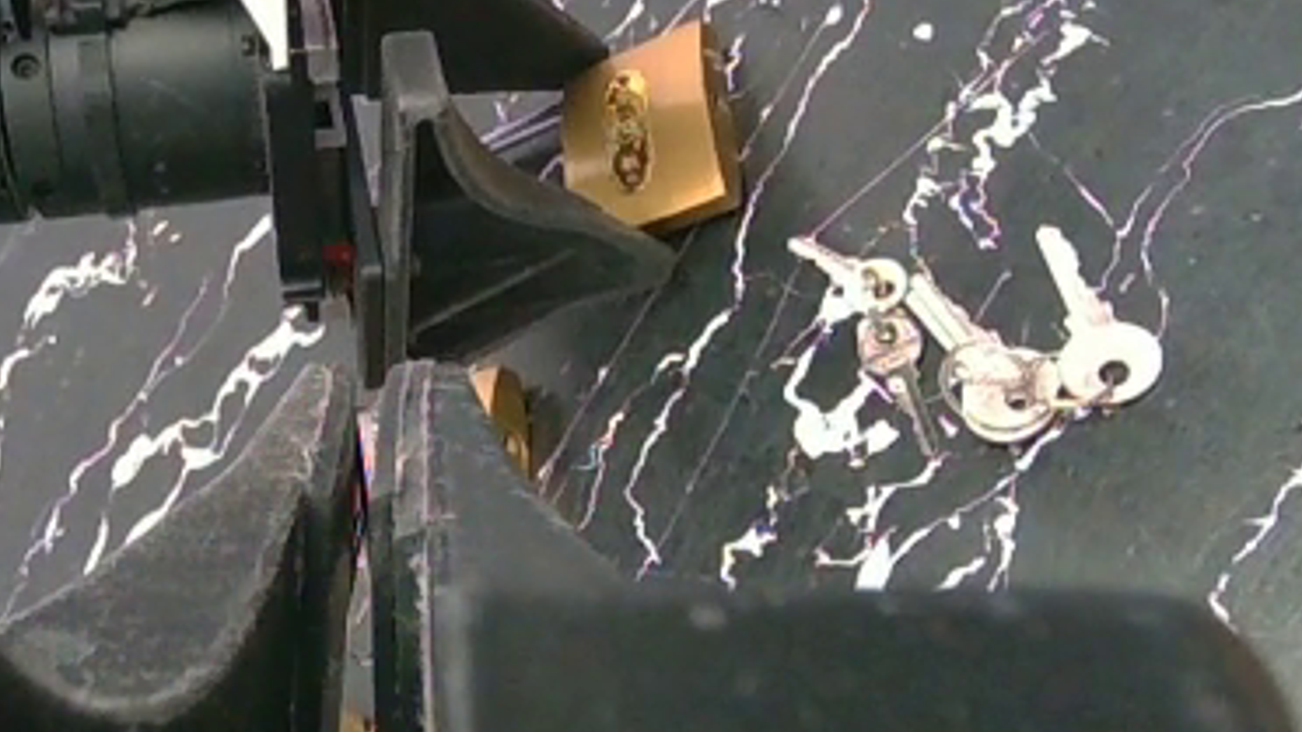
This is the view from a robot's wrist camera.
Q: To bring the brass padlock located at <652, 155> into the middle of the view after focusing on the small silver key located at <1114, 358>, should I tell the operator to pan left or right?
A: Left
Q: If this photo were rotated 180 degrees, would the small silver key located at <1114, 358> end up right of centre?
A: No
